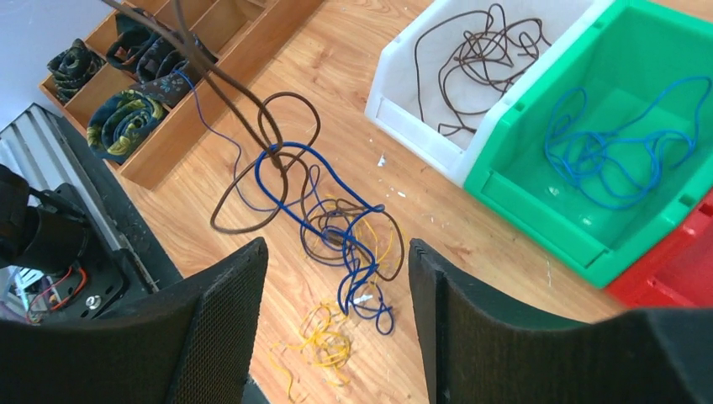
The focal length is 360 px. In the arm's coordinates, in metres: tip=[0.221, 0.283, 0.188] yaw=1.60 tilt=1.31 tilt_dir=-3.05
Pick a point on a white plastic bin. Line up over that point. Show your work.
White plastic bin: pixel (399, 96)
Going straight down, the gripper lands at: (400, 309)
Gap right in the image ≈ 0.016 m
Gap up in the image ≈ 0.192 m
Image right, in the arm's axes = (cos(yaw), sin(yaw)) = (cos(1.60), sin(1.60)) = (-0.029, 1.000)
Image up, in the arm's axes = (-sin(yaw), cos(yaw)) = (-1.000, -0.029)
Move = gap right · image right + gap up · image up = 0.016 · (-0.029, 1.000) + 0.192 · (-1.000, -0.029) = (-0.192, 0.010) m
Target = tip + move = (0.221, 0.283) + (-0.192, 0.010) = (0.029, 0.293) m
Length of the move = √((-0.192)² + 0.010²) = 0.192 m
Lined up to begin with (within 0.02 m)? 0.192 ≥ 0.02, so no
